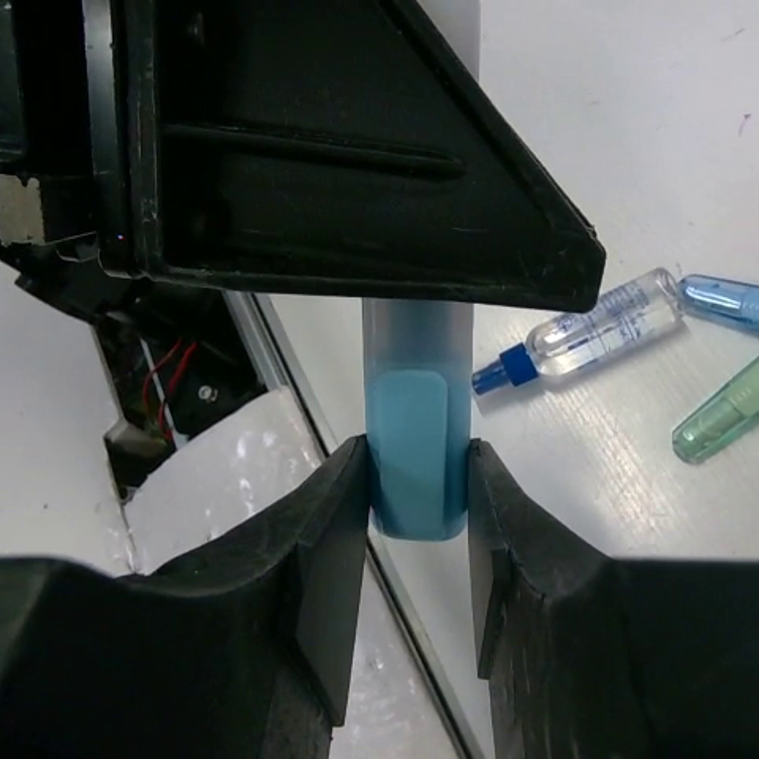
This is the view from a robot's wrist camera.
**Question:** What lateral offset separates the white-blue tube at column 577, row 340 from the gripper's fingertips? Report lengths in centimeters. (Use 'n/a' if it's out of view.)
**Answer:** Looks like 8.2 centimetres to the right.

